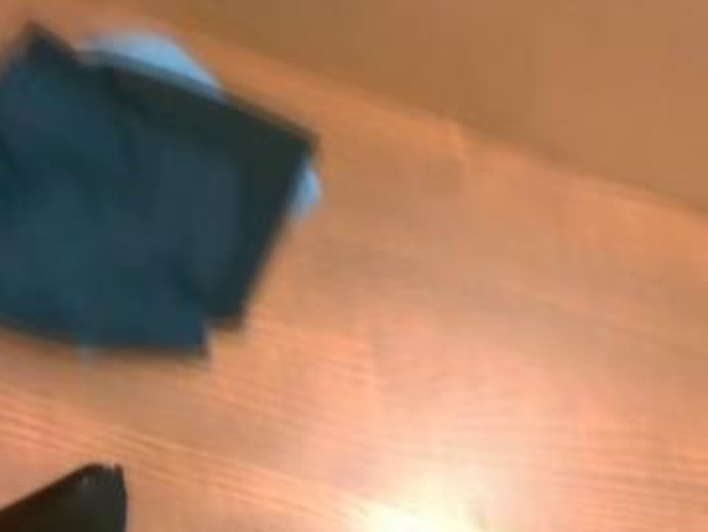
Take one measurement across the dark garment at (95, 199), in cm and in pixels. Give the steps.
True span ≈ 20.5 cm
Edges: (47, 332), (142, 74)
Apparent span = √((142 - 47)² + (332 - 74)²) = 275 px
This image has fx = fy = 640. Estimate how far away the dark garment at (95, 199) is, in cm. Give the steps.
Distance = focal length · true span / apparent span = 640 · 20.5 / 275 = 47.7 cm
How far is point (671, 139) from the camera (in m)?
0.603
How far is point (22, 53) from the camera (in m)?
0.454
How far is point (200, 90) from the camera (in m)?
0.506
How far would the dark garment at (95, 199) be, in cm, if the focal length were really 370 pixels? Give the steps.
Distance = focal length · true span / apparent span = 370 · 20.5 / 275 = 27.6 cm
